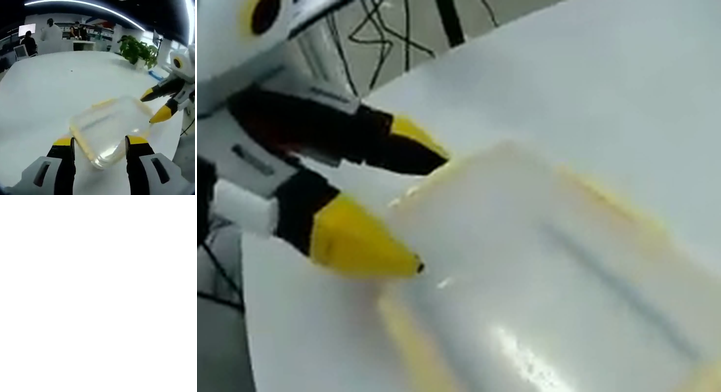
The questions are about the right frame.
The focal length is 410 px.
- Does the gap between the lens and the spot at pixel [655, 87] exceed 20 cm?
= yep
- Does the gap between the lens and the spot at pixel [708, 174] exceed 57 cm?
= nope
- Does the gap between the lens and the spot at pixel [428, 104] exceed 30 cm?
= yep
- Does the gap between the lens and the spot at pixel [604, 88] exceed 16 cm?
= yep
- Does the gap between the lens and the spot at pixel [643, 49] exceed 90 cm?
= nope
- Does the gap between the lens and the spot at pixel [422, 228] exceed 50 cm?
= nope
